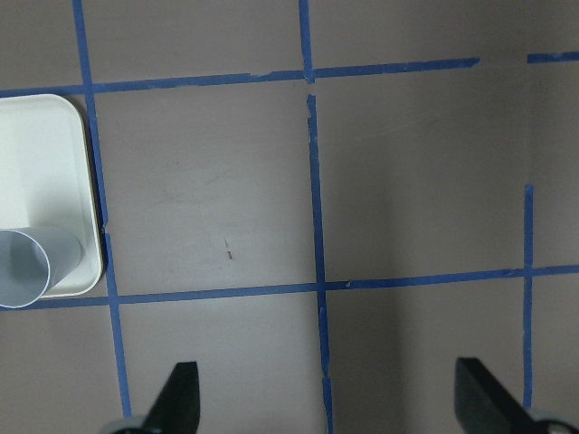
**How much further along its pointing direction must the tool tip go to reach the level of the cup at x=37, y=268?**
Approximately 0.299m

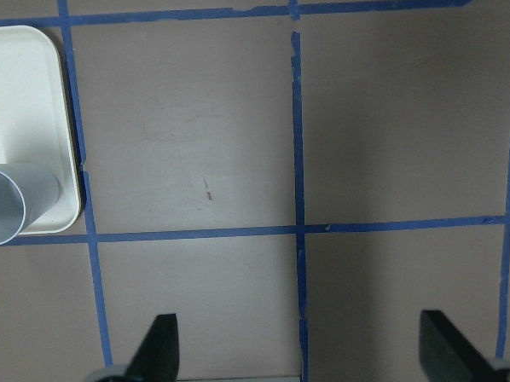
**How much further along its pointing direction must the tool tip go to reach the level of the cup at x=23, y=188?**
Approximately 0.211m

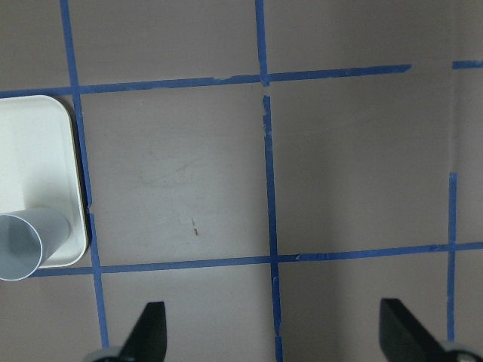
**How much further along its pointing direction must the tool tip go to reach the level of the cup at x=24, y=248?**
Approximately 0.275m

